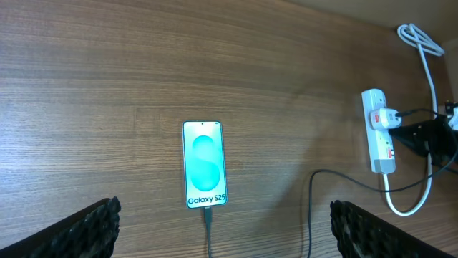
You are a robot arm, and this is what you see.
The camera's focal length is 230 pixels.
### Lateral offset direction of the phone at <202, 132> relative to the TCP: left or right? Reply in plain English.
To bring the tool in line with the phone at <202, 132>, nudge it left.

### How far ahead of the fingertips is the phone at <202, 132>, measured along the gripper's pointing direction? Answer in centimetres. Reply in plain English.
Ignoring sideways offset, the phone at <202, 132> is ahead of the fingertips along the gripper's axis by 29.1 centimetres.

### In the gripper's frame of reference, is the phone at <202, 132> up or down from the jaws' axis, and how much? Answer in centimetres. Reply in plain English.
The up/down move of the end effector in its own frame that lines it up with the phone at <202, 132> is 11.0 centimetres down.

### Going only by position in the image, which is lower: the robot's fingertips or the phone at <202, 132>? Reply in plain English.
In the image, the robot's fingertips appear lower than the phone at <202, 132>.

